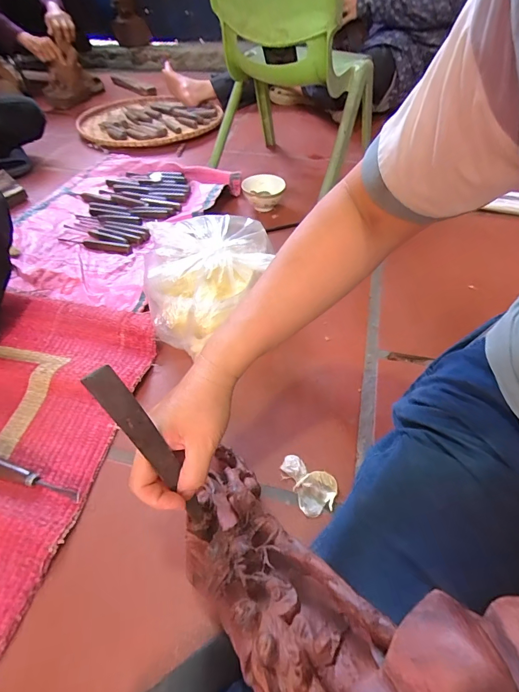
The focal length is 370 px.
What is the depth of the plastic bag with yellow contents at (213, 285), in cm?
64.7
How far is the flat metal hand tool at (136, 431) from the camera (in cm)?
27.9
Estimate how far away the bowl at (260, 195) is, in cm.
92.6
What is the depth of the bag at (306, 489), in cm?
48.4
